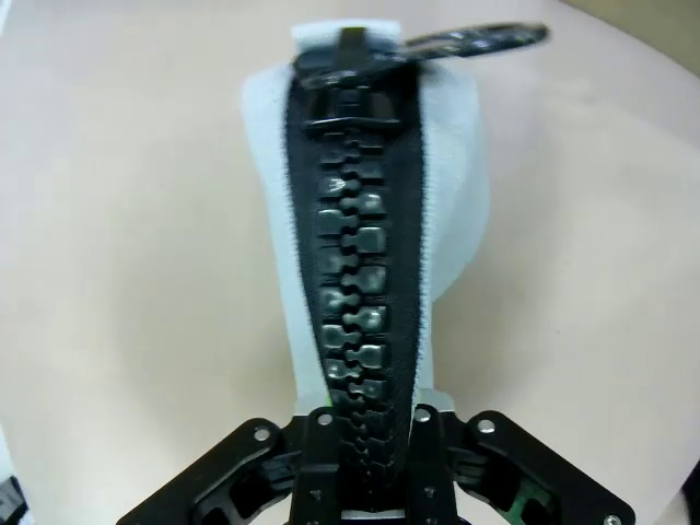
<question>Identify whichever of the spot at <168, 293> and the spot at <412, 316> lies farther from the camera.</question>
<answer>It's the spot at <168, 293>.</answer>
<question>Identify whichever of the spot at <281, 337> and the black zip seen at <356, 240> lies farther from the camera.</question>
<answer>It's the spot at <281, 337>.</answer>
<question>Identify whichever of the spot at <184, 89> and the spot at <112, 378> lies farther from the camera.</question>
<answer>It's the spot at <112, 378>.</answer>
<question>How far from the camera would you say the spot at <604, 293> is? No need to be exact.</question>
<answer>Somewhere near 0.19 metres.</answer>
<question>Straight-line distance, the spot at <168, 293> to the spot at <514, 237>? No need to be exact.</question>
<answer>Just about 0.18 metres.</answer>
